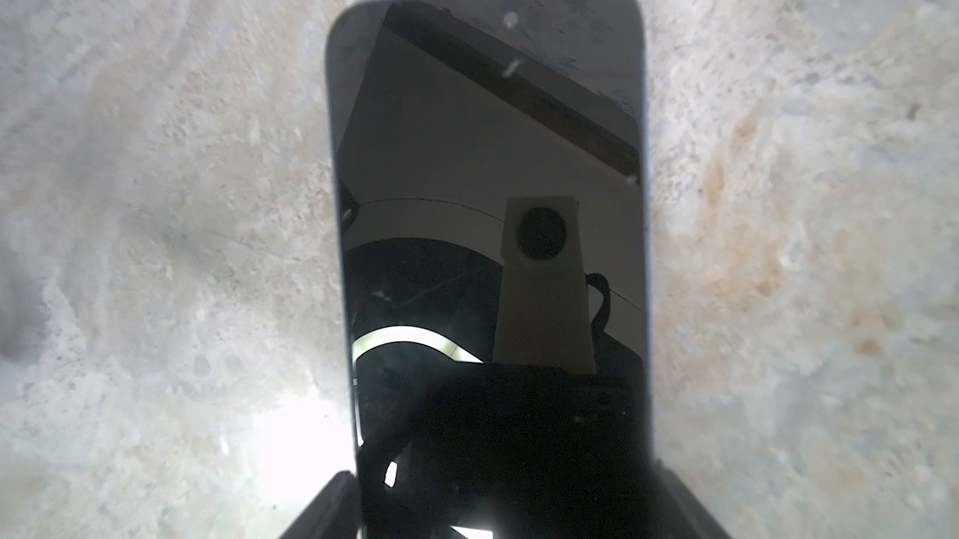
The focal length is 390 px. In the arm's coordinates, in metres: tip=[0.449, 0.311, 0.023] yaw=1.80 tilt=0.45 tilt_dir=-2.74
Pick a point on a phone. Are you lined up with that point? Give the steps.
Phone: at (493, 193)
Going straight down, the gripper lands at: (497, 494)
Offset right in the image ≈ -0.001 m
Offset up in the image ≈ 0.067 m
Image right, in the arm's axes = (cos(yaw), sin(yaw)) = (cos(1.80), sin(1.80)) = (-0.227, 0.974)
Image up, in the arm's axes = (-sin(yaw), cos(yaw)) = (-0.974, -0.227)
Move = offset right × image right + offset up × image up = -0.001 × (-0.227, 0.974) + 0.067 × (-0.974, -0.227) = (-0.065, -0.016) m
Target = tip + move = (0.449, 0.311) + (-0.065, -0.016) = (0.384, 0.295) m
Length of the move = √((-0.065)² + (-0.016)²) = 0.067 m
Lined up (within 0.02 m)? 0.067 ≥ 0.02, so no
